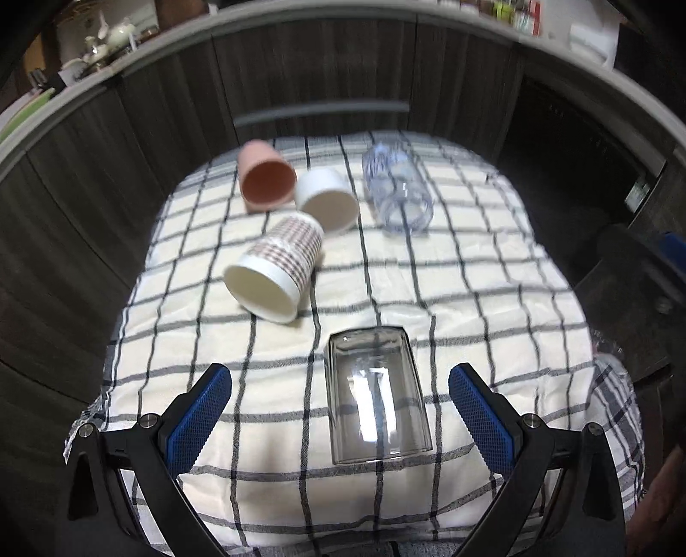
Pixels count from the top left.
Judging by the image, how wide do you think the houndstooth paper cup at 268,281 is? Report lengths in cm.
~5.9 cm
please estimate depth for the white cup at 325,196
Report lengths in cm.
~25.4 cm
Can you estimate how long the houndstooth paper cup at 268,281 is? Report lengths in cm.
~10.2 cm
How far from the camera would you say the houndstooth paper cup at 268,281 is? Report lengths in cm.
~19.8 cm
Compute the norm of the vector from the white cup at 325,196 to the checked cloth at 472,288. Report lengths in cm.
~18.2 cm
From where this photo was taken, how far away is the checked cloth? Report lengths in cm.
~25.6 cm
